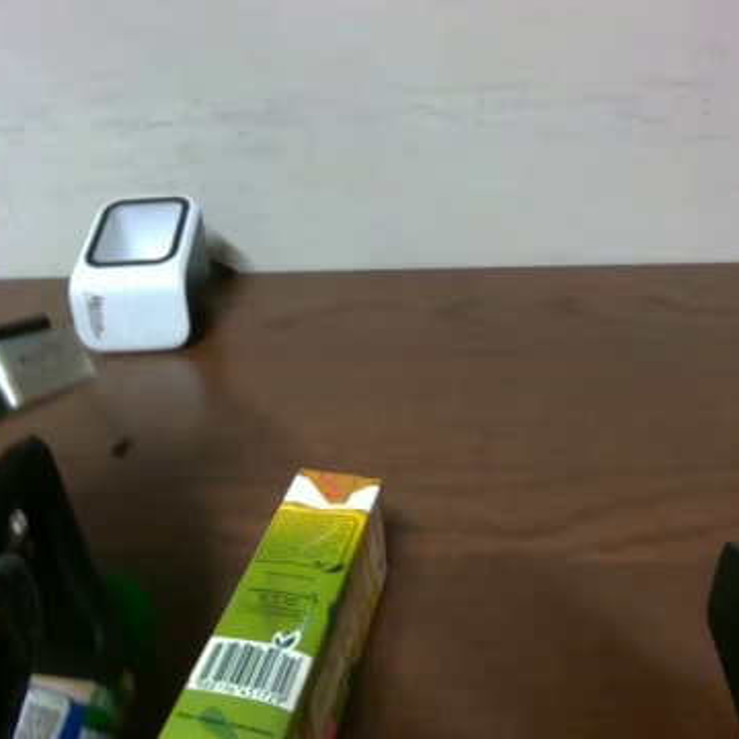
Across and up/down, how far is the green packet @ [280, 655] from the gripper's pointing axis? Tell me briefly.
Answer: It's 2.6 centimeters to the left and 9.8 centimeters down.
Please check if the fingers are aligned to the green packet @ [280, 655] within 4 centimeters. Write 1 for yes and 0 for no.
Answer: 0
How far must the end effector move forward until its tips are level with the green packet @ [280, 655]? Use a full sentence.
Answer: Measured along the approach axis, the fingertips are short of the green packet @ [280, 655] by 8.0 centimeters.
